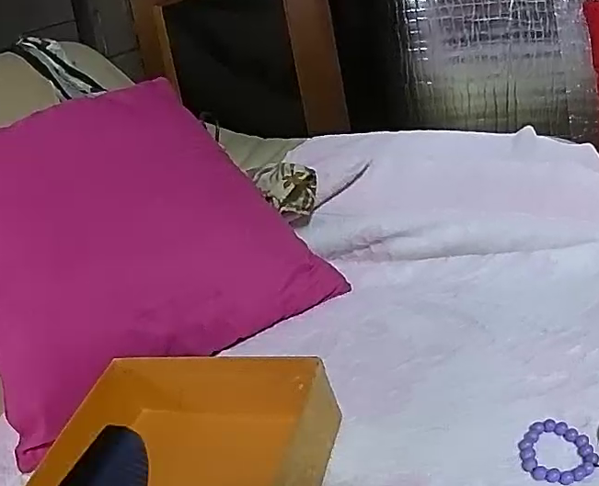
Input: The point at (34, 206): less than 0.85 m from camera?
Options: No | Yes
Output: Yes
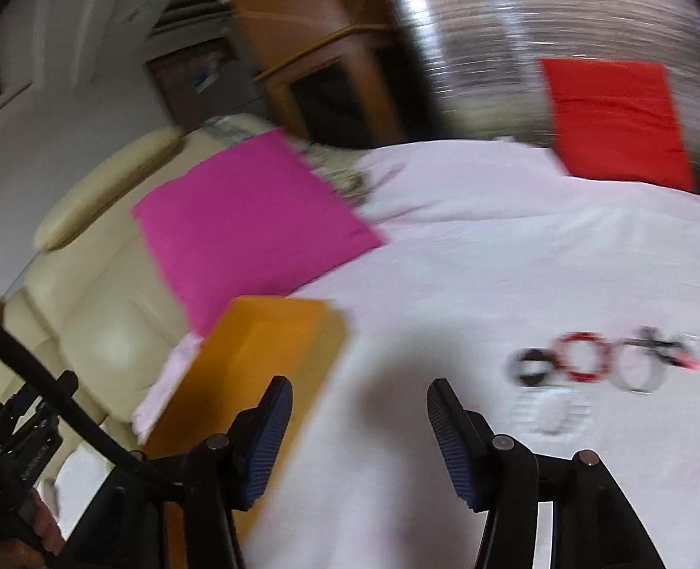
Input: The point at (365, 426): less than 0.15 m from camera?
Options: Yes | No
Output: No
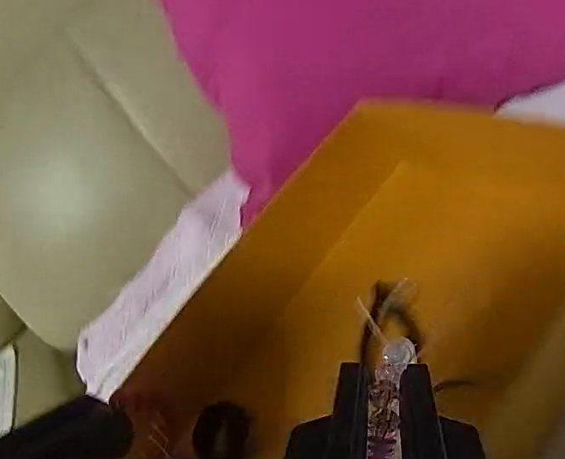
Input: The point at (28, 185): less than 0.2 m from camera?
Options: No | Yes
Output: No
